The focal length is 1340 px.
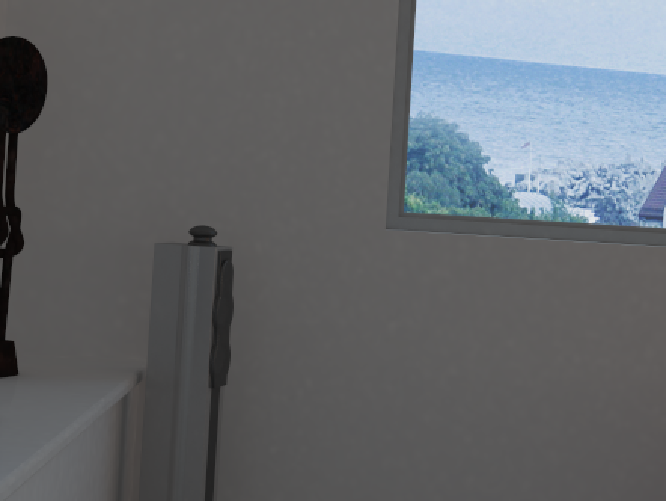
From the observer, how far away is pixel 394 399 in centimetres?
509

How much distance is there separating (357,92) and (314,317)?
0.87 m

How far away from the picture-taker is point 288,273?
507cm

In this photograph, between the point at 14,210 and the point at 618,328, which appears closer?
the point at 14,210

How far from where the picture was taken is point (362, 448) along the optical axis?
5.10m

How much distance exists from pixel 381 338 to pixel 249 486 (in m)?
0.75

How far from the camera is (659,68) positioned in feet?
16.9

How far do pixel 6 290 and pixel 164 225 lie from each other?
81 centimetres

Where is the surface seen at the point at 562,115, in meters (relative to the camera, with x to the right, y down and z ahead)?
(0.88, -0.52, 5.17)

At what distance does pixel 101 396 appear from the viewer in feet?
13.7

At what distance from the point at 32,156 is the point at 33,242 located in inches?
13.0

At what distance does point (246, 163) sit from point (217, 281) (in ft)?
2.01

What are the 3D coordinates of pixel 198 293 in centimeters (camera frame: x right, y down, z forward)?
(-47, 15, 463)

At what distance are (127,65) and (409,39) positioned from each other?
109 centimetres

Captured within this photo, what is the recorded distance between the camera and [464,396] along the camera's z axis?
16.7ft

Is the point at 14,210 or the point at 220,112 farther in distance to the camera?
the point at 220,112

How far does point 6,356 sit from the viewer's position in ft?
14.5

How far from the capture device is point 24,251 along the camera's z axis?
508 cm

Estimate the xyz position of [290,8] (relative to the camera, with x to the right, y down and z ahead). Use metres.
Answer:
(-0.16, -0.92, 5.04)

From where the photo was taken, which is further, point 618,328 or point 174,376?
point 618,328

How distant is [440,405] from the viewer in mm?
5088
